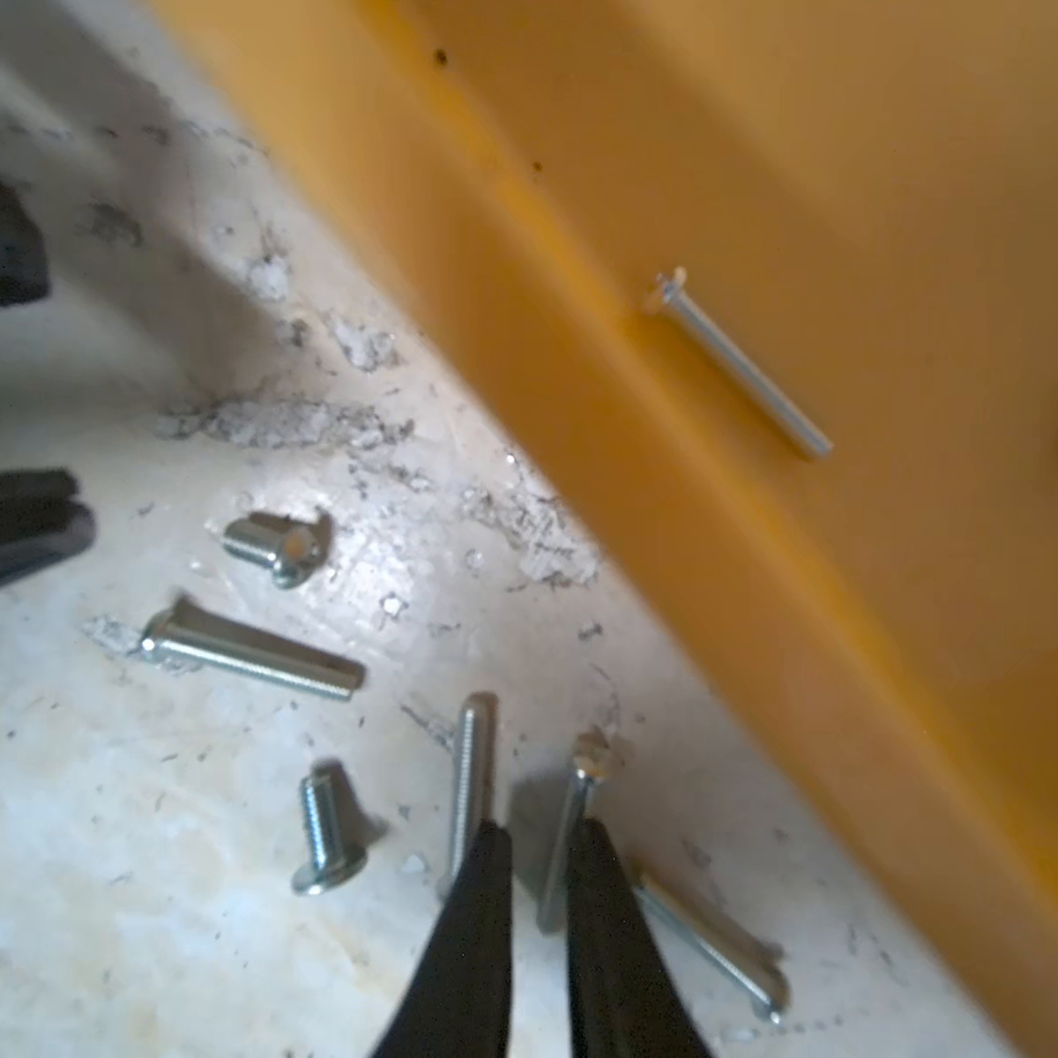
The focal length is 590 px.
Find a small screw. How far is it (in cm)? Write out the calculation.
Position in the image: (270, 541)
Endpoints: (240, 518), (313, 570)
Span in pixels = sqrt((313 - 240)^2 + (570 - 518)^2) = 90 px
Real span: about 1.4 cm
Depth = focal length * real span / span in pixels = 590 * 1.4 / 90 = 9.2 cm
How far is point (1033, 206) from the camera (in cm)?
7.8
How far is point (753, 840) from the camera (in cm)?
9.9
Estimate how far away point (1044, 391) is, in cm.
8.2
